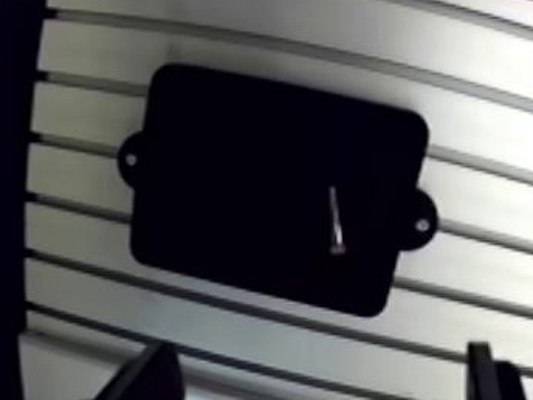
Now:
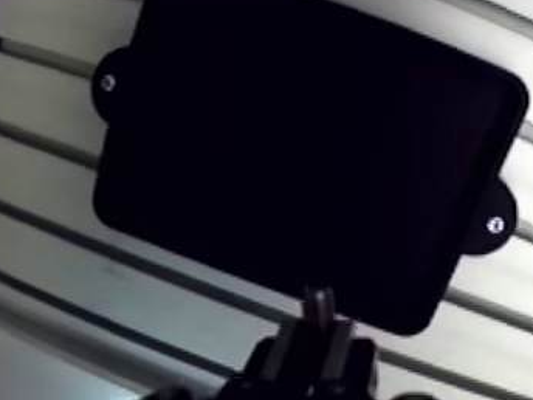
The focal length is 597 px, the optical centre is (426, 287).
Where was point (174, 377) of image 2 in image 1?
[205, 374]
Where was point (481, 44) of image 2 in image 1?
[392, 94]
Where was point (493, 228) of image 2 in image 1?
[421, 228]
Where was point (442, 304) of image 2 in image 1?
[392, 290]
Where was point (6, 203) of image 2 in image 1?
[61, 258]
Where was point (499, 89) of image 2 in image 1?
[404, 124]
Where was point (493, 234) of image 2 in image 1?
[422, 232]
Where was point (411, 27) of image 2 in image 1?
[339, 91]
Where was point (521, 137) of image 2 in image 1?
[429, 156]
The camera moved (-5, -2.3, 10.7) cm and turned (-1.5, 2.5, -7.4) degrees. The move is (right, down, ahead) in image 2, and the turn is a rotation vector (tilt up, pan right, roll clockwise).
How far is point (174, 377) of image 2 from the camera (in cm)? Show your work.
Same point in image 1: (205, 374)
Lens distortion: too large to triangulate
Depth by eye ≈ 35.2 cm
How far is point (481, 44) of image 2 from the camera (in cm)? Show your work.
Same point in image 1: (392, 94)
Lens distortion: too large to triangulate
Depth by eye ≈ 27.9 cm
